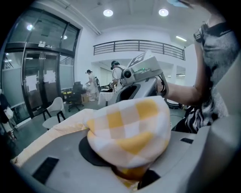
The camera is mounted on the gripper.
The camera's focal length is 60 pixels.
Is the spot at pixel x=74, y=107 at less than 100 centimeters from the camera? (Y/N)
N
